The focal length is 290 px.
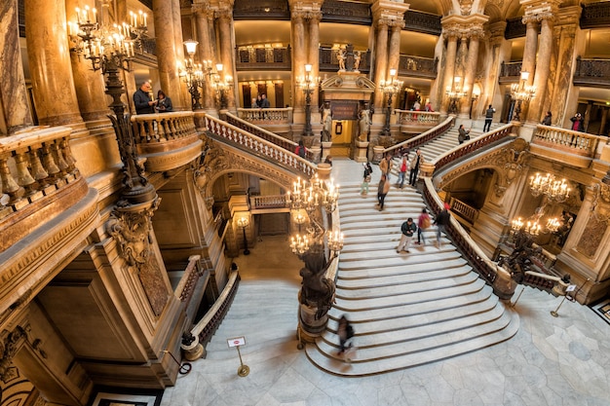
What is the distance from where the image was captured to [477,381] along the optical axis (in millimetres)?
6457

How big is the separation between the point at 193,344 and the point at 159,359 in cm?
92

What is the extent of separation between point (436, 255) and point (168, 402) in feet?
26.3

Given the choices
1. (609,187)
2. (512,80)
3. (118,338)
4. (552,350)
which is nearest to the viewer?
(118,338)

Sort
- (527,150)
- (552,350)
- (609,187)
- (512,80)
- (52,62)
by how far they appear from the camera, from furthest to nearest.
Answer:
(512,80) > (527,150) > (609,187) > (552,350) > (52,62)

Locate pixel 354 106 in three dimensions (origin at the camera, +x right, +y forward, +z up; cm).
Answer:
(241, 1430, 472)

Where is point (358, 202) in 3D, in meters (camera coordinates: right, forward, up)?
(1.98, 10.88, 0.04)

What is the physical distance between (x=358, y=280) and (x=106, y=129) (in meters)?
6.94

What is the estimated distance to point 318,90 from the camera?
1528 cm

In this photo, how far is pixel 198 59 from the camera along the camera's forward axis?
14.4m

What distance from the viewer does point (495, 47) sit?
17141mm

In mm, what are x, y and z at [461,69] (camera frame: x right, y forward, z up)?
(8765, 16375, 7482)

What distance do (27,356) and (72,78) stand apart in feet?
15.5

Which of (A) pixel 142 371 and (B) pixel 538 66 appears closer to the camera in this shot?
(A) pixel 142 371

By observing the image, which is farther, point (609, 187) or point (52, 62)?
point (609, 187)

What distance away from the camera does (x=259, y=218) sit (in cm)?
1750

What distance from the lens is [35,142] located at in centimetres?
296

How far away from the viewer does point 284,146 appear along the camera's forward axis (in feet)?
41.4

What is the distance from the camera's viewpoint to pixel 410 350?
695 cm

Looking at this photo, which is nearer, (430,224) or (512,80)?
(430,224)

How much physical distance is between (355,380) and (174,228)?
22.7 ft

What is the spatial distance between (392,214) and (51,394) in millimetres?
9860

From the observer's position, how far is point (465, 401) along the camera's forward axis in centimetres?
605
